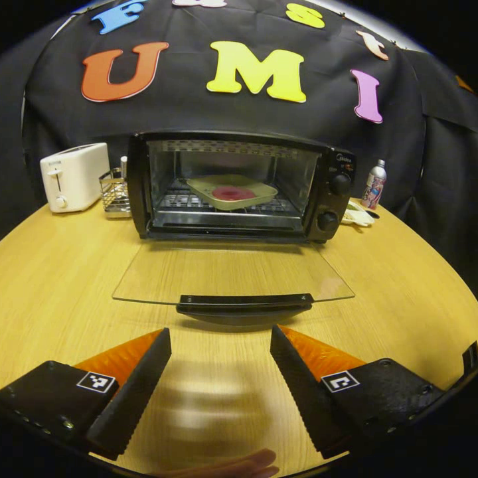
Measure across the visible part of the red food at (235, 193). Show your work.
Actual size: about 7.3 cm
Edge pixels: (211, 193), (253, 193)
Size in pixels = 253 - 211 = 42 px
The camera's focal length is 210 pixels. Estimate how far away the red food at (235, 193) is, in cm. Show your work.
Depth = focal length * actual size / size in pixels = 210 * 7.3 / 42 = 36.5 cm
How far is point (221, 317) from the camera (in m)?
0.186
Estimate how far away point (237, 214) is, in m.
0.331
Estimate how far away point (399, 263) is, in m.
0.311
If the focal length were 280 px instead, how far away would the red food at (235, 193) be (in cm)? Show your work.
Depth = focal length * actual size / size in pixels = 280 * 7.3 / 42 = 48.7 cm
